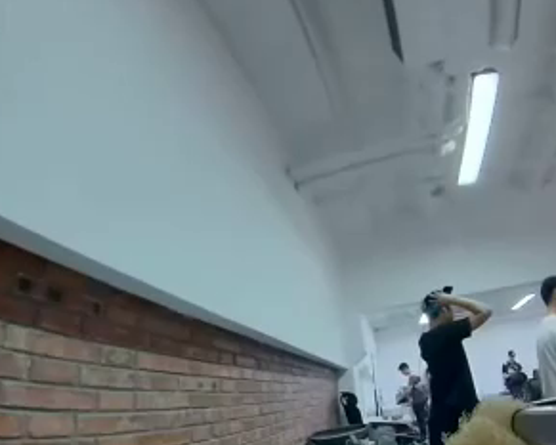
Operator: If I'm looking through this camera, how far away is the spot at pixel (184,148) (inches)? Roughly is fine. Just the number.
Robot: 40
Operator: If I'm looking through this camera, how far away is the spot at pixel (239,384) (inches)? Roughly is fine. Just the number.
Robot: 44
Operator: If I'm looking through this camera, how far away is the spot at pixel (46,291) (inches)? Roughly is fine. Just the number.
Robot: 21
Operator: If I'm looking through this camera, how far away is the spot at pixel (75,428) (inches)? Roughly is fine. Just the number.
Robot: 17
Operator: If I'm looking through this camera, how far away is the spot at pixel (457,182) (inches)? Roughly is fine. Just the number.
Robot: 103
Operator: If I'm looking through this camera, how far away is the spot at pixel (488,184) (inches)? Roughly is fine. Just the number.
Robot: 137
